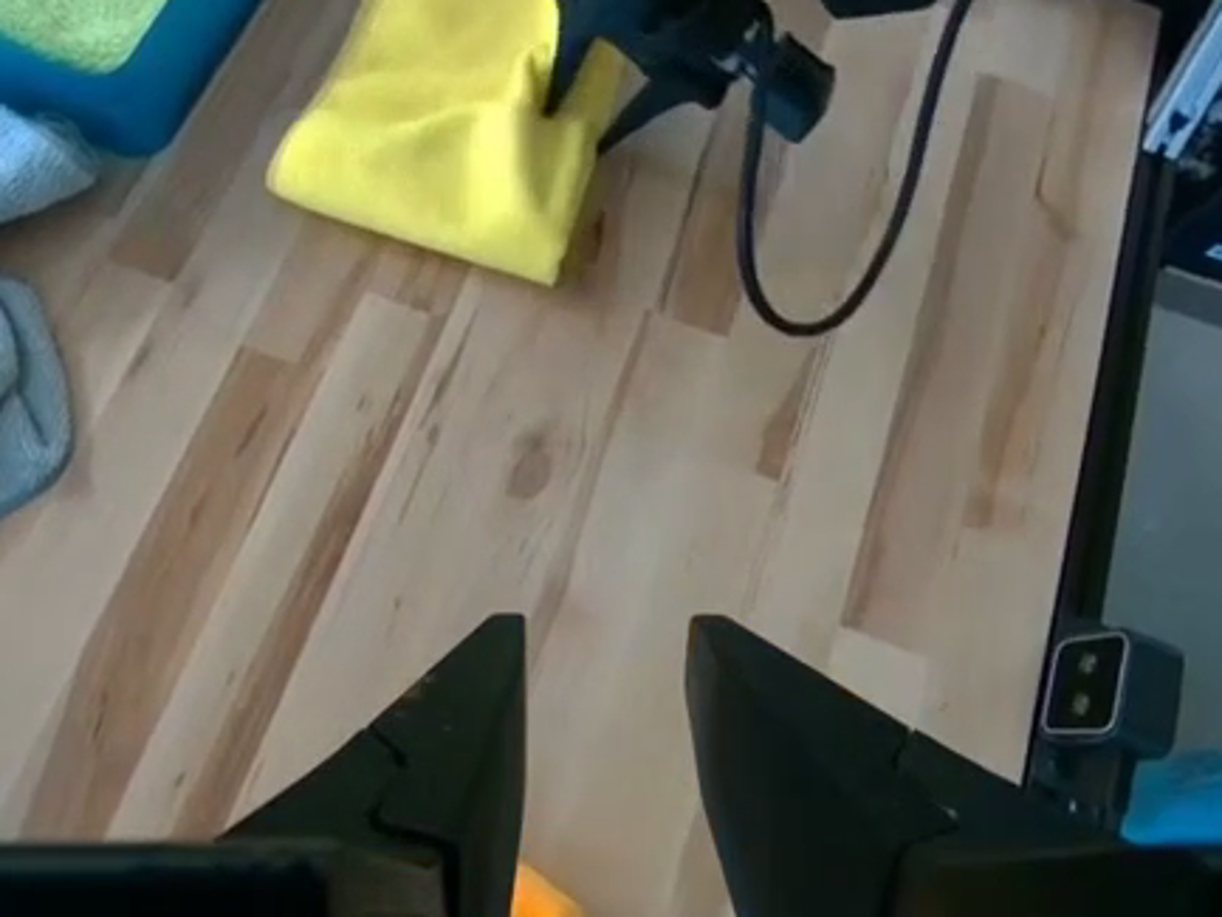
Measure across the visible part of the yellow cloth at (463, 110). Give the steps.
Physical size ≈ 14.6 cm
Edge pixels: (333, 67), (593, 153)
Apparent size = √((593 - 333)² + (153 - 67)²) = 274 px
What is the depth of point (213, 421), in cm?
42.4
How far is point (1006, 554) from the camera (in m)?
0.425
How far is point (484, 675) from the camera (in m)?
0.086
